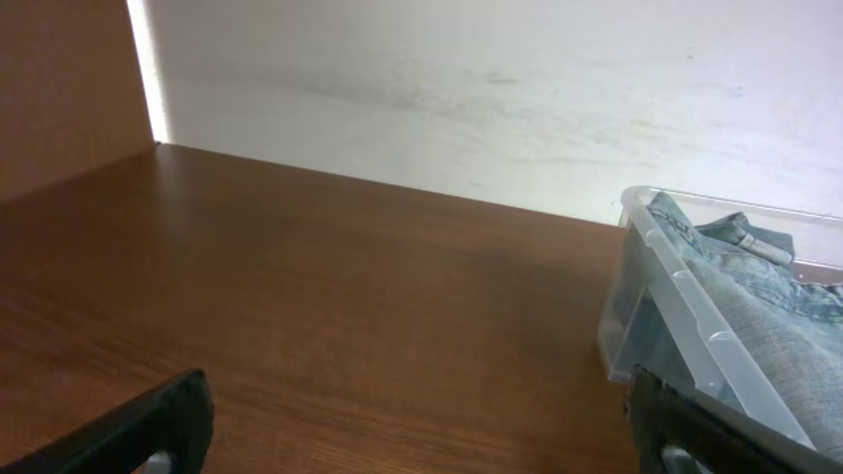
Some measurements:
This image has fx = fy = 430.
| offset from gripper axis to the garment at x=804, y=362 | right: 17.5 centimeters; down: 6.4 centimeters |
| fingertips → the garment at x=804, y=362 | 20.3 centimeters |
